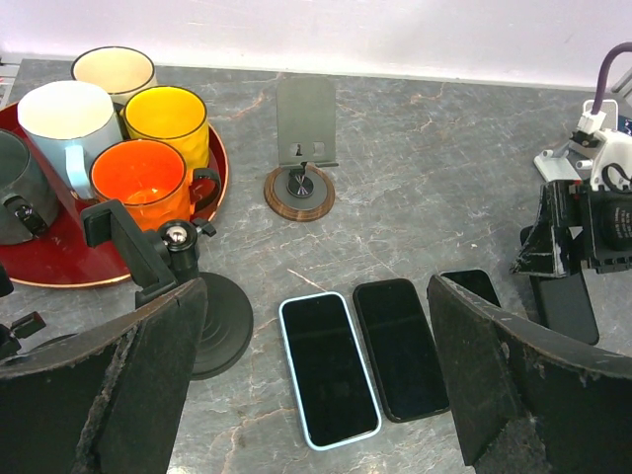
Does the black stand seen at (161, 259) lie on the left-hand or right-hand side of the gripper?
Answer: Left.
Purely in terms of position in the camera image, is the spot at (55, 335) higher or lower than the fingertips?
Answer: Lower.
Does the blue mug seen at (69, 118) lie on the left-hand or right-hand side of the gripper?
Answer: Left.
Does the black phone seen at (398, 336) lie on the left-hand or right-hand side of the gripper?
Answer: Right.
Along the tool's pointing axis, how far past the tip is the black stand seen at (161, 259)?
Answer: Approx. 5.6 centimeters.
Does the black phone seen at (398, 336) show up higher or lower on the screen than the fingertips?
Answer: Lower.
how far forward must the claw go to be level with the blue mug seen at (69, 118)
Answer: Approx. 24.5 centimeters.
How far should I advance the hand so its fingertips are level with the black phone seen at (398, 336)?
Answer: Approx. 10.6 centimeters.
